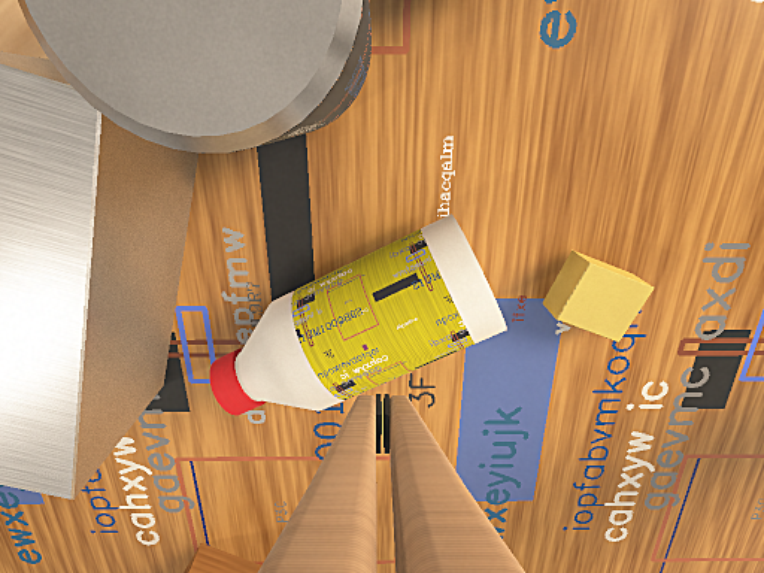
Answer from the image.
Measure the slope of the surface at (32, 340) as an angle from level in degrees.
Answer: 0
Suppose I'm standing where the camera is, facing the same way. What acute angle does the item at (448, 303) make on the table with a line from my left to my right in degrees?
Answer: 27
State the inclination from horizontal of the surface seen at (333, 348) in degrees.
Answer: 15
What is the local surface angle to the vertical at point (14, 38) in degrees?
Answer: 90
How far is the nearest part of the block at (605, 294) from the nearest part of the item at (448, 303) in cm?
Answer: 3
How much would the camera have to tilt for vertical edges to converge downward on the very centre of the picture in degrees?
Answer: 21
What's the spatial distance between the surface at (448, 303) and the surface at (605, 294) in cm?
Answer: 9
